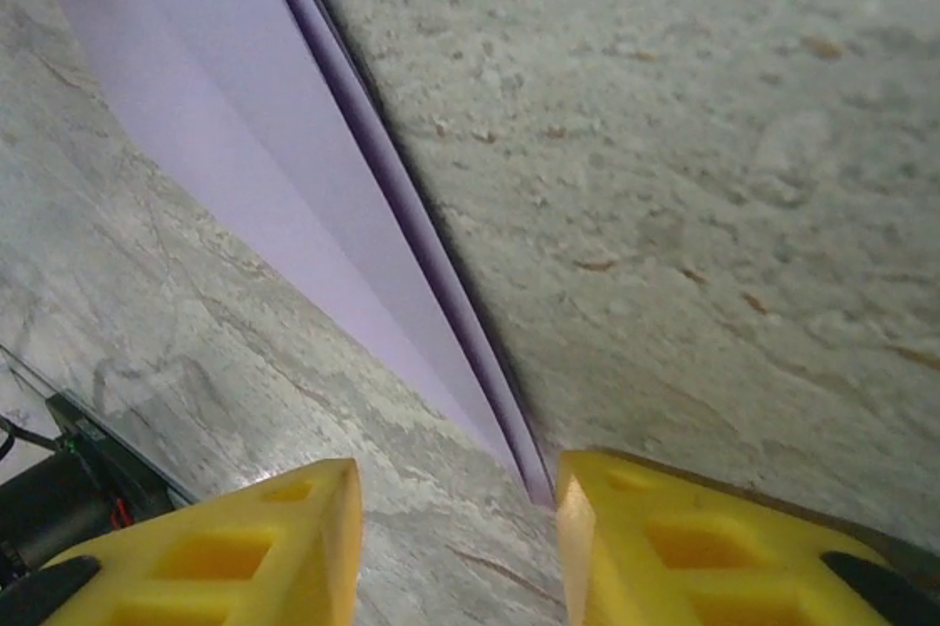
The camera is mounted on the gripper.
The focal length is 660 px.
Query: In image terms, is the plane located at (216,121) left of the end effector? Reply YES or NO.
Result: YES.
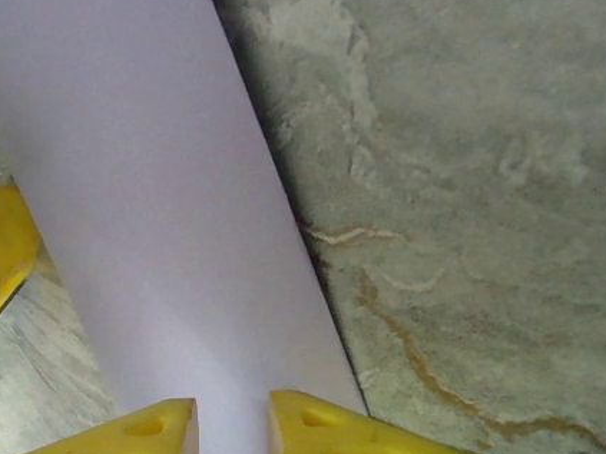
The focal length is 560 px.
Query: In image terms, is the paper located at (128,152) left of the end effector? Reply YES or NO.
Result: YES.
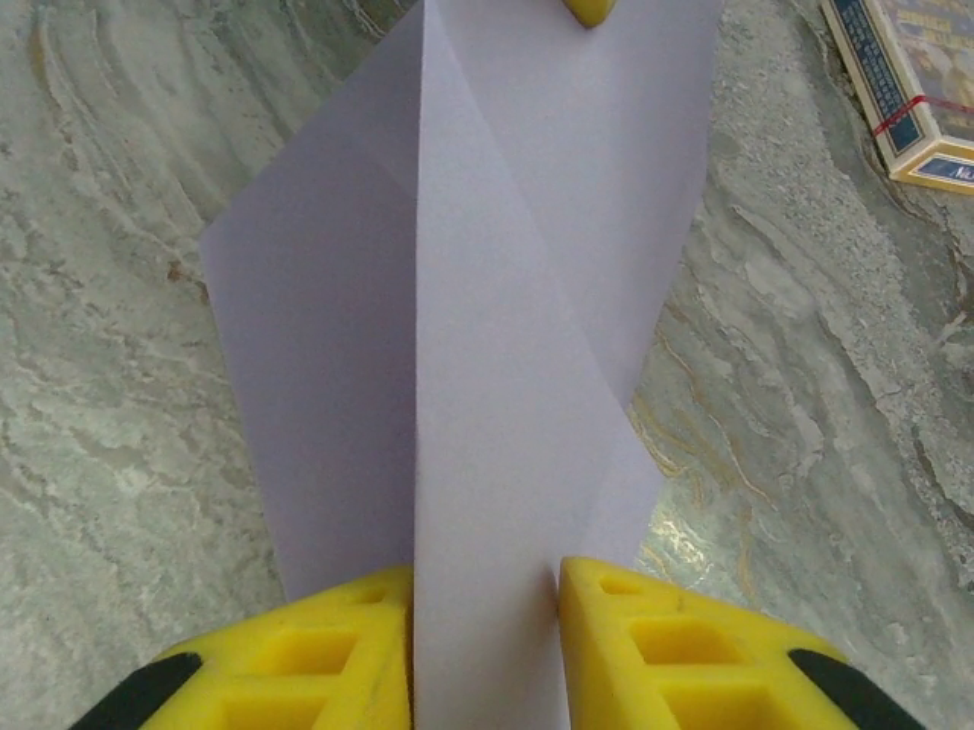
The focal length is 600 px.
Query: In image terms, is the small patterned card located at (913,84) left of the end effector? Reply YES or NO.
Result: NO.
